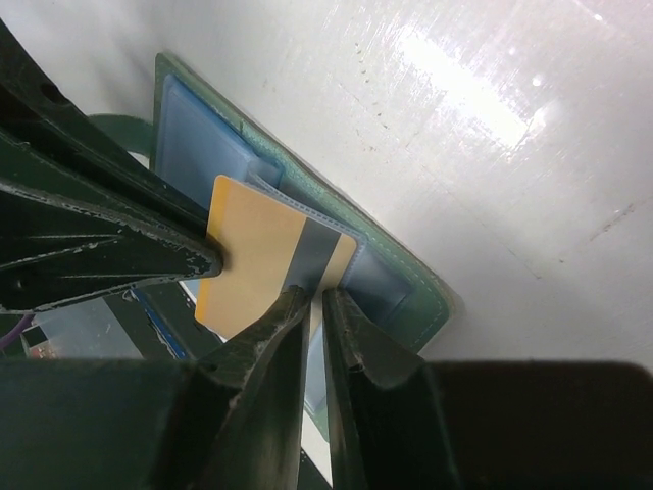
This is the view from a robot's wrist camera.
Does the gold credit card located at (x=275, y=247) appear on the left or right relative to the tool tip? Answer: Left, I think.
